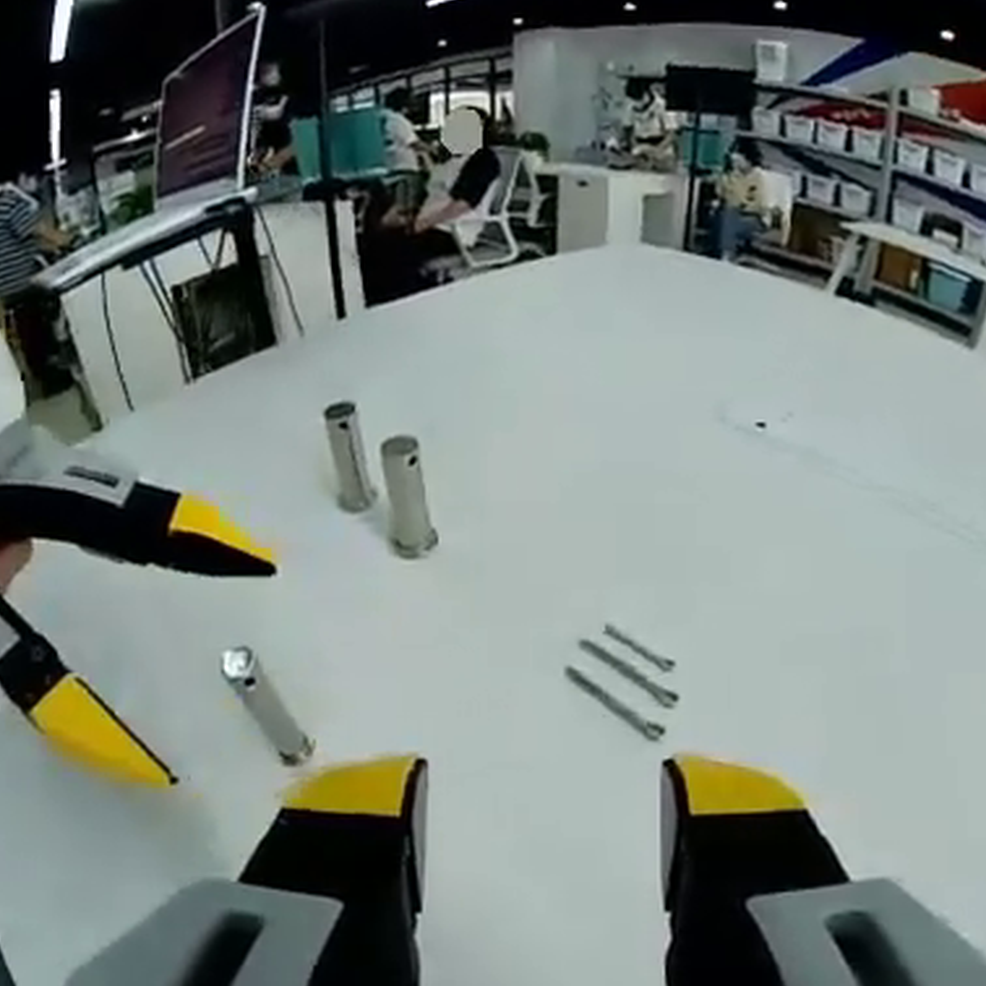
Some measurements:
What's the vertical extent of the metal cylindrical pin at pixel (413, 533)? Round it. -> 6 cm.
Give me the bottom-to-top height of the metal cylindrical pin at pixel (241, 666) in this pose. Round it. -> 6 cm.
